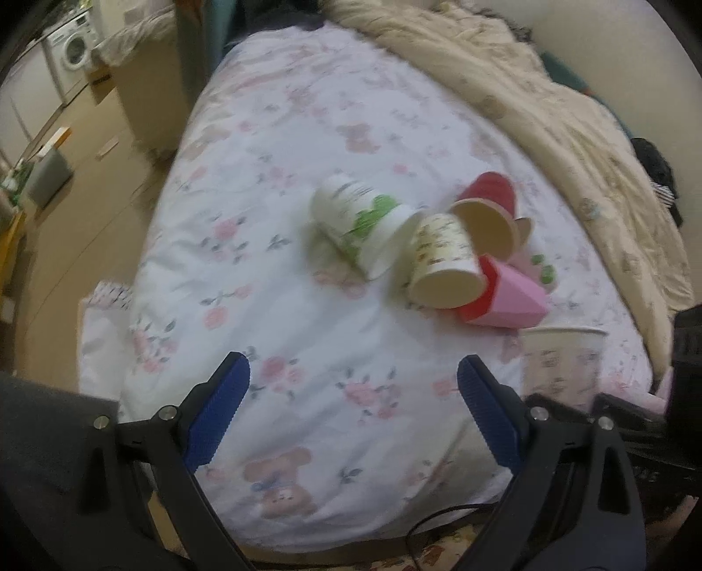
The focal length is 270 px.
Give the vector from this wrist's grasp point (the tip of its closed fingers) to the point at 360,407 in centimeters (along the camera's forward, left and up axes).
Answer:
(6.5, -0.7, -6.3)

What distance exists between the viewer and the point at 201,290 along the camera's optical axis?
195mm

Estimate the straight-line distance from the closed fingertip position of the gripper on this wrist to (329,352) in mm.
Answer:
83

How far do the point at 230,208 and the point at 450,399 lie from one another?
270 millimetres

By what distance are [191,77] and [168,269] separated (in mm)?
424

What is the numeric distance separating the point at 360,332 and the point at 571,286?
34.6 centimetres

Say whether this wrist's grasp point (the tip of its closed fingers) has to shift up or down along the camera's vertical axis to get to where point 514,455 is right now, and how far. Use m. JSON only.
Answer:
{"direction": "down", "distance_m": 0.017}

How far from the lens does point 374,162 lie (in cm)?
31.4

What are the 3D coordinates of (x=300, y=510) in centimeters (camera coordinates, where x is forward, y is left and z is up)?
(14.5, 3.9, -16.9)

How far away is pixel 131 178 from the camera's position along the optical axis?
713mm

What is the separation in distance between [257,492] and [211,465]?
0.125 feet

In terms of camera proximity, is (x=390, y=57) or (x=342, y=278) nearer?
(x=342, y=278)

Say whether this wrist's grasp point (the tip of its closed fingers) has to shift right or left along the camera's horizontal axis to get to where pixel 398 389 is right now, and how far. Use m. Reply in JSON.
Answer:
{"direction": "right", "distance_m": 0.038}

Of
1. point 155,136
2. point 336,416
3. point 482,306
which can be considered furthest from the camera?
point 155,136

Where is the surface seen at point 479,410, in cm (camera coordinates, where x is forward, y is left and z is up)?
(8.8, -4.9, -4.9)

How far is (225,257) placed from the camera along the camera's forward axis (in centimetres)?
21.6

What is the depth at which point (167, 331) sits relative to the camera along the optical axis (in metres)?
0.166

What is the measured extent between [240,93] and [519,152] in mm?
506

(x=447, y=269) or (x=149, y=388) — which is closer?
(x=149, y=388)

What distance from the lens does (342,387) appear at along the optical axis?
199 mm

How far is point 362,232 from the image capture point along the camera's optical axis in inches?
8.02

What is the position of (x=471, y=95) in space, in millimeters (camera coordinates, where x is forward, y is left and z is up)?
(437, -255, 399)

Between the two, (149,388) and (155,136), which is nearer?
(149,388)

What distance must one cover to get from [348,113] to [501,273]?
11.92 inches

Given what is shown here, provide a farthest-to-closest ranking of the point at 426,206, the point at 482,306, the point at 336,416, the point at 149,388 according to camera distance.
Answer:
the point at 426,206
the point at 482,306
the point at 336,416
the point at 149,388

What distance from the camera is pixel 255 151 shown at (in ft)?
0.867

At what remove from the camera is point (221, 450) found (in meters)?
0.146
